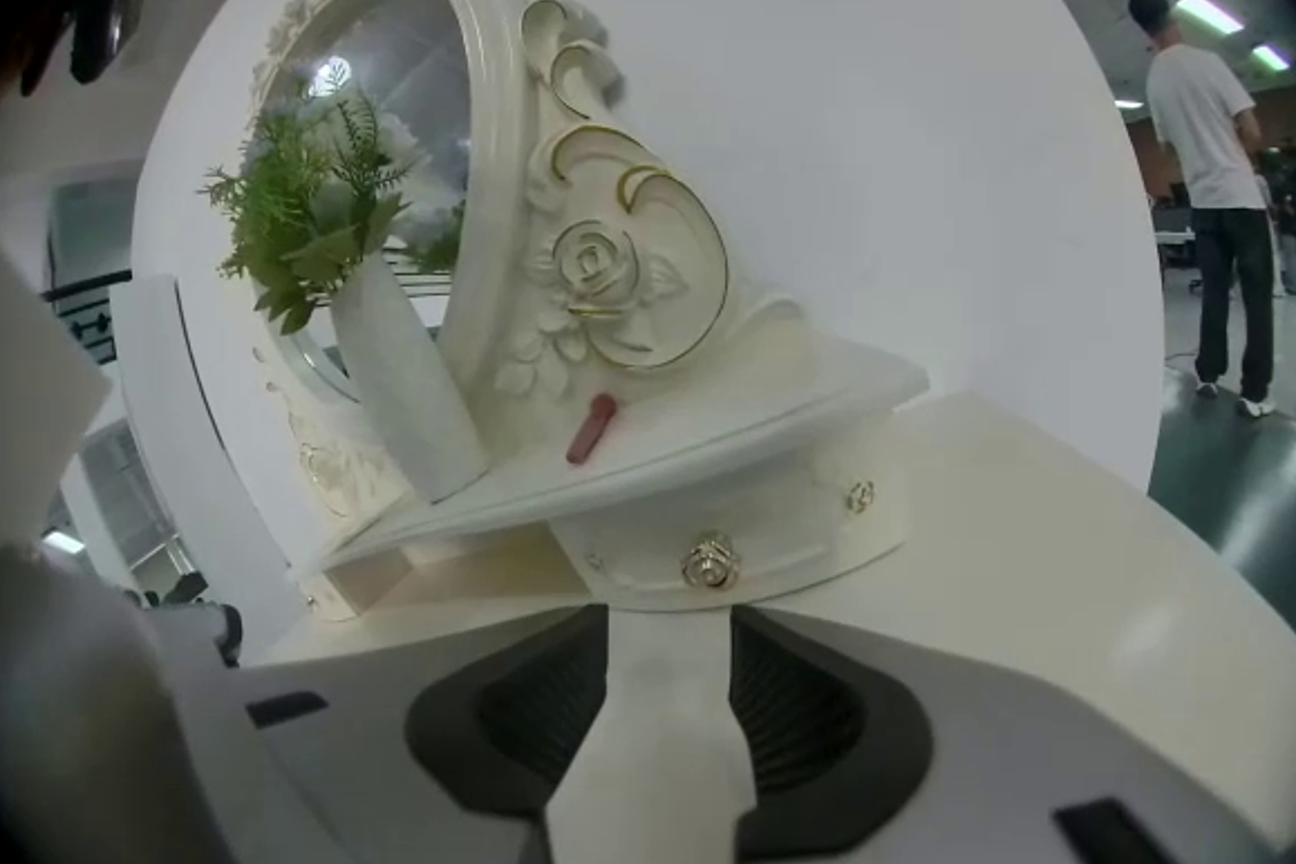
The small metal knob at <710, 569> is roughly 24 mm across.
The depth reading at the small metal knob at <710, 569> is 140 mm.
